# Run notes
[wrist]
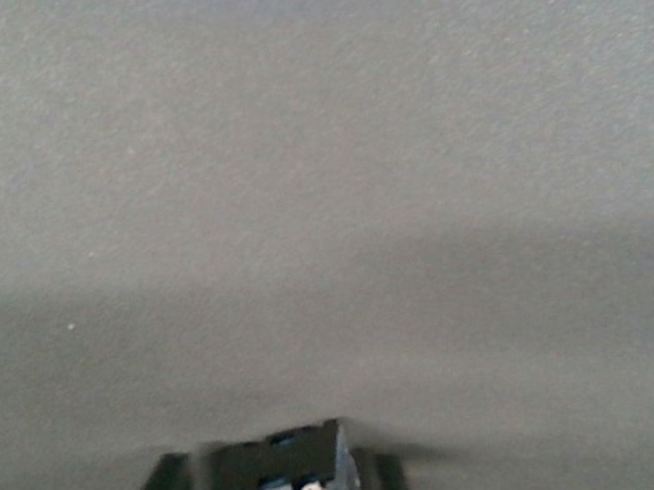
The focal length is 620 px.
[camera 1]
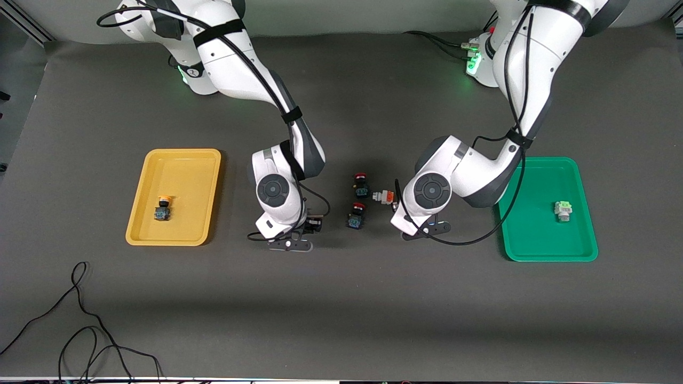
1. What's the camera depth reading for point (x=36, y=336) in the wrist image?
156 millimetres.
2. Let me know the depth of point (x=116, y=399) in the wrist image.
158 millimetres.
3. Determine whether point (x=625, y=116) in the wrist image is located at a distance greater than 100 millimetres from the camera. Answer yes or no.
Yes.
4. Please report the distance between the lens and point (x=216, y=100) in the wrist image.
150 millimetres.
